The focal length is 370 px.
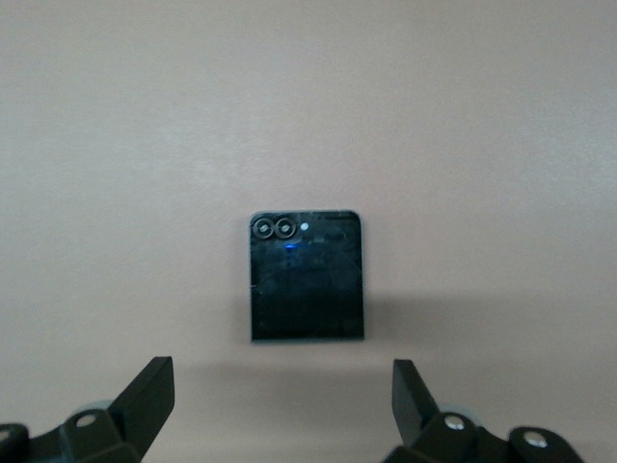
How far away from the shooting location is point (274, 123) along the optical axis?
0.813 feet

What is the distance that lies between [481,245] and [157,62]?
0.249 meters

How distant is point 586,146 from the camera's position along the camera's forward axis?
252mm

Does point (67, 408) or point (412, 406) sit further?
point (67, 408)

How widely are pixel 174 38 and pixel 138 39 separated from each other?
0.024 m

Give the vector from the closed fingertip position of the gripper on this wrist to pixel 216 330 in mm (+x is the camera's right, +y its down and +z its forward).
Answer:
(-52, 5, 83)

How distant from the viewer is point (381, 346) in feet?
0.815

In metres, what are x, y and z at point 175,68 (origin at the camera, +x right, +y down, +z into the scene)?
(-0.090, -0.110, 0.247)

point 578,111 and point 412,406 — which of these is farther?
point 578,111

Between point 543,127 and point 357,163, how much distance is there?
0.130 meters

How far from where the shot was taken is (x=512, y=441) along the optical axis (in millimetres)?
97

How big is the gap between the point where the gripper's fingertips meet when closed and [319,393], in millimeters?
97

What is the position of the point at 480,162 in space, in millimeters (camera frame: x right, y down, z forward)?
(114, -48, 250)

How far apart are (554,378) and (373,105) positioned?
0.222m

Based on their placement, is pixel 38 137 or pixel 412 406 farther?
pixel 38 137

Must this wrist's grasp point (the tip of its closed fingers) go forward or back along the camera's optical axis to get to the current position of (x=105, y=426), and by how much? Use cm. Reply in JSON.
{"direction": "back", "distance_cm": 6.0}

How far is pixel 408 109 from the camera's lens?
0.250 meters

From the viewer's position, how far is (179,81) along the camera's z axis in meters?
0.247

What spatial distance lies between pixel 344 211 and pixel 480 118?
113 millimetres

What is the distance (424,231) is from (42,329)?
0.859ft

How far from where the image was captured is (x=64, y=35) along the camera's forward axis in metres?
0.246

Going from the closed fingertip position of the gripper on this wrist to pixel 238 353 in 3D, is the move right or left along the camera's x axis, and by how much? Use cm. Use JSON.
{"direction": "left", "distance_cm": 3.7}

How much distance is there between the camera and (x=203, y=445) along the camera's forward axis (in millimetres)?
246

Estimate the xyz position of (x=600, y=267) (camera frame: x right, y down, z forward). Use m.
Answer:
(0.197, 0.024, 0.252)

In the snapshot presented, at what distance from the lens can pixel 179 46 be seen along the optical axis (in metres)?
0.247
